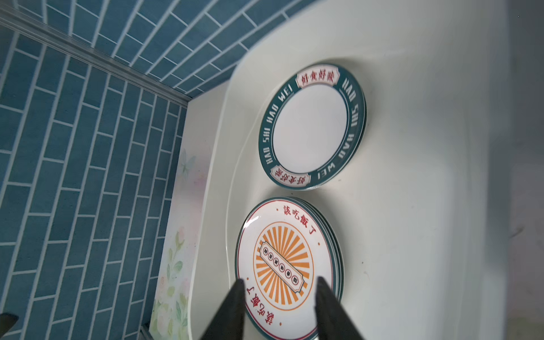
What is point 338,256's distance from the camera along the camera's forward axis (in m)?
0.228

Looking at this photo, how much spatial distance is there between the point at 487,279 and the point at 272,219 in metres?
0.234

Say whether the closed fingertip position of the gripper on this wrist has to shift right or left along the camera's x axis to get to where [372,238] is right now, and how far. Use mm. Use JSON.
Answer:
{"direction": "right", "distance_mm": 115}

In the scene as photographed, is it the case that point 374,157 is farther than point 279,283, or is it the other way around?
point 279,283

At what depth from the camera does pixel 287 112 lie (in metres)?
0.325

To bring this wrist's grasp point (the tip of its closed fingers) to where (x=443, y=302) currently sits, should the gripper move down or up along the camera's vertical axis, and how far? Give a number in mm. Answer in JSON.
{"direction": "down", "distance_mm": 57}

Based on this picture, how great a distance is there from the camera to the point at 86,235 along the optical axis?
1.724 ft

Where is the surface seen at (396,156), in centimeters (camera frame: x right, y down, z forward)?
(14.1, -2.4, 22.4)

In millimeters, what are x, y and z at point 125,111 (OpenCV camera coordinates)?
(-466, -192, 587)

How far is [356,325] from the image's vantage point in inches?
8.80

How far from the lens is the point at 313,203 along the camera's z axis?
28.8 cm

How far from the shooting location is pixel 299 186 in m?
0.276

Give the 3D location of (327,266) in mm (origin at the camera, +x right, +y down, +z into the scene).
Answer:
(61, 99, 228)

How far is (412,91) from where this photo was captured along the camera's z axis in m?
0.223

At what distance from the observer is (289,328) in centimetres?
25.5

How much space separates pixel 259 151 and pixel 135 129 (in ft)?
1.663

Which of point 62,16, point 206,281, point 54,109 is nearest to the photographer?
point 206,281

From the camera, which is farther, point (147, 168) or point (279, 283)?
point (147, 168)

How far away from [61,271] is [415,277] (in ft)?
2.523

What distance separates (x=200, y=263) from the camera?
1.029 ft

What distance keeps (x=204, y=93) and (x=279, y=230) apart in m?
0.508

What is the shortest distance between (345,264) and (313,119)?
7.65 inches

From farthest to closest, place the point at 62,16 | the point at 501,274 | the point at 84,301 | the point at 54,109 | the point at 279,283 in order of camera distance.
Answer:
the point at 84,301 > the point at 54,109 > the point at 62,16 > the point at 279,283 > the point at 501,274

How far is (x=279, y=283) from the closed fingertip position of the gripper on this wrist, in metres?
0.203

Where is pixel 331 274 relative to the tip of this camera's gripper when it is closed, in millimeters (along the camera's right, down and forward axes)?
(66, 55, 130)

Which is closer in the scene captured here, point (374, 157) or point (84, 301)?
point (374, 157)

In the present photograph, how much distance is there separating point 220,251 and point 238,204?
0.270ft
